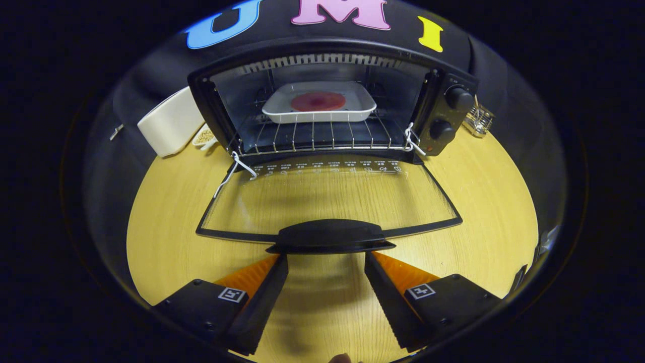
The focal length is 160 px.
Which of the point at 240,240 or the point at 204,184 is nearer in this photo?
the point at 240,240

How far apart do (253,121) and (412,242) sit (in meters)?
0.31

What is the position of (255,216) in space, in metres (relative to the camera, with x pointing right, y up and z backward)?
(-0.094, -0.042, -0.200)

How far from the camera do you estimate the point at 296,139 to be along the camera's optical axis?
0.21 metres

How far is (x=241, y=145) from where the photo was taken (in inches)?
7.95

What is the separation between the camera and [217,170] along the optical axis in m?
0.24

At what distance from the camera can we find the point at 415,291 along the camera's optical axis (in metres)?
0.06

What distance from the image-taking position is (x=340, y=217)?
0.20 m

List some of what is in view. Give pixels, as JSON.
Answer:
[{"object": "black toaster oven", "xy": [332, 101]}, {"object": "small wire basket", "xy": [479, 120]}, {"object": "white tray", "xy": [363, 113]}, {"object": "wire rack", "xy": [312, 136]}, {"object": "white rectangular container", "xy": [169, 123]}]

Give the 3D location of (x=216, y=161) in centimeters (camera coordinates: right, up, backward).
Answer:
(-20.8, 5.8, -25.7)

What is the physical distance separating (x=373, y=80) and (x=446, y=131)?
0.674ft

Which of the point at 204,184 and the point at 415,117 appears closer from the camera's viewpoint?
the point at 415,117

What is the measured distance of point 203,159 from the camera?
10.32 inches

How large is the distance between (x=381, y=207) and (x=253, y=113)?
26.2 cm

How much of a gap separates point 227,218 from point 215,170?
0.376 ft

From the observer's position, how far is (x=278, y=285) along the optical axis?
0.358 feet

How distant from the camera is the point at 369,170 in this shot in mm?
231

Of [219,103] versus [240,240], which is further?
[240,240]
